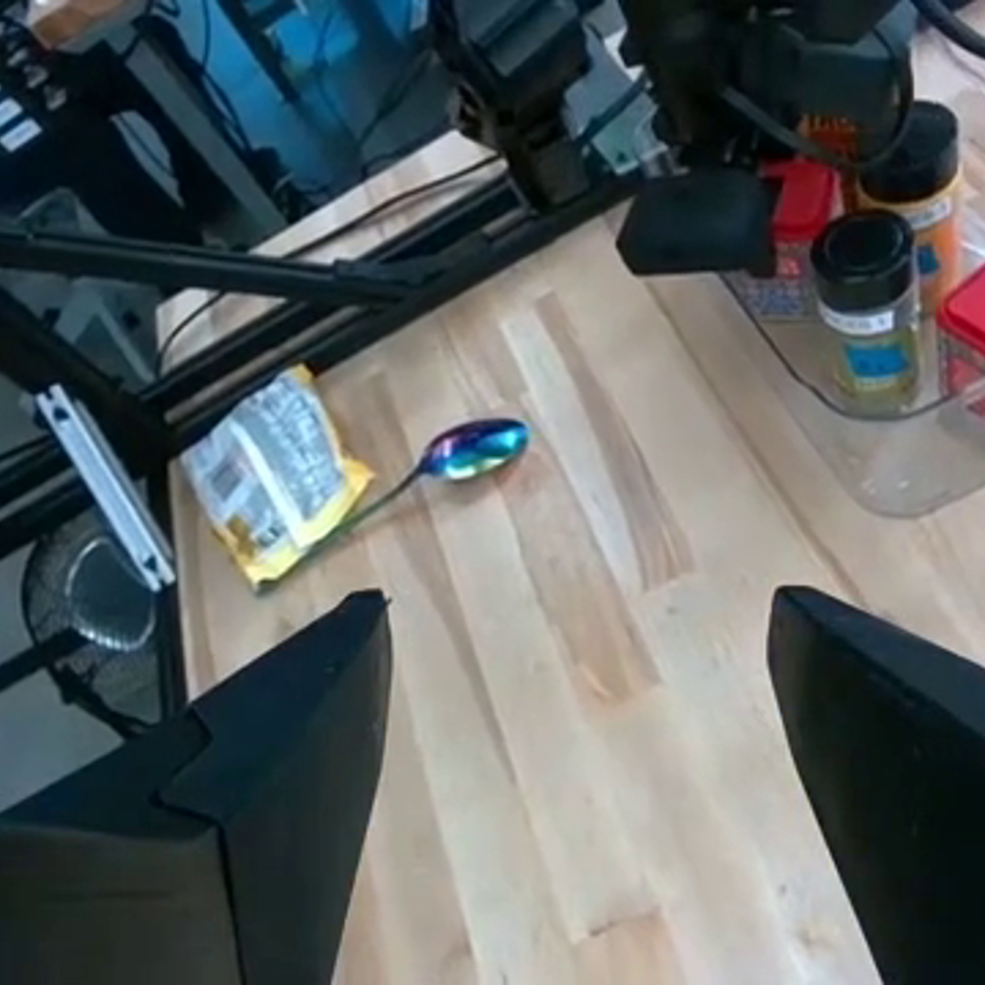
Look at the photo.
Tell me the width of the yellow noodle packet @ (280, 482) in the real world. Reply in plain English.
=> Close to 9.9 cm.
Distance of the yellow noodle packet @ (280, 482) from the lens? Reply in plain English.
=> Approximately 56.7 cm.
